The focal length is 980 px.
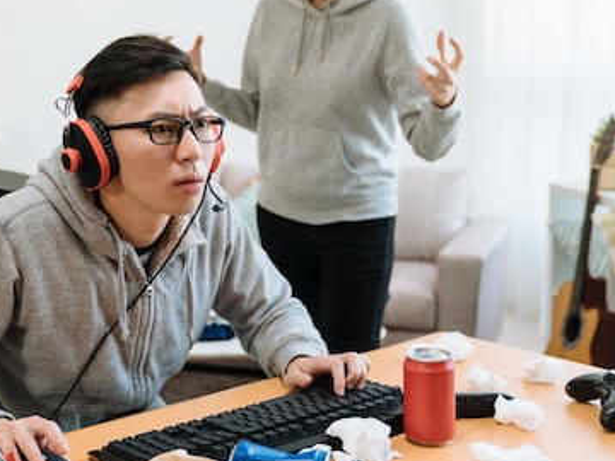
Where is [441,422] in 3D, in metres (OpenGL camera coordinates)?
(0.16, -0.24, -1.25)

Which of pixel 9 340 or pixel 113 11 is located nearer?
pixel 9 340

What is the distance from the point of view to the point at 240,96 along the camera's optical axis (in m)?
2.38

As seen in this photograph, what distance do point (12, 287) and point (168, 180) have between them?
256 mm

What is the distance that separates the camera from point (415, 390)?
4.06 feet

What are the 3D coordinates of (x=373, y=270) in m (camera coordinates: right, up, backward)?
(0.14, -0.09, -2.18)

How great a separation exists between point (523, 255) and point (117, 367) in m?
3.27

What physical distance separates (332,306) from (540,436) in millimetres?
934

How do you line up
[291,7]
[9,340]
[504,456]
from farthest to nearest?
[291,7] → [9,340] → [504,456]

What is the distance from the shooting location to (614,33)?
3.90 metres

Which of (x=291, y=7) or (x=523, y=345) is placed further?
(x=523, y=345)

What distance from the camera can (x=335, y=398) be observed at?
1.33 m

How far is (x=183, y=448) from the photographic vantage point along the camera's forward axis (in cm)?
114

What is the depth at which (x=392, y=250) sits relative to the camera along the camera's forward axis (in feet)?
7.43

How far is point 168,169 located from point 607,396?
660 mm

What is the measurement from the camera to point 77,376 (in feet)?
4.59

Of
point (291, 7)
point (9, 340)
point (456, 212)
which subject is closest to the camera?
point (9, 340)

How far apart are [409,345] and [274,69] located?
87cm

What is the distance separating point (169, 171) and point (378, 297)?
37.6 inches

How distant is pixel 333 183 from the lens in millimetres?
2163

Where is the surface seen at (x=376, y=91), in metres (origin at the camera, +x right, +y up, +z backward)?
(0.15, 0.31, -2.19)

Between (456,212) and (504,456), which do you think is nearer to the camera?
(504,456)

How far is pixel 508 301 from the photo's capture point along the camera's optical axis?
458cm
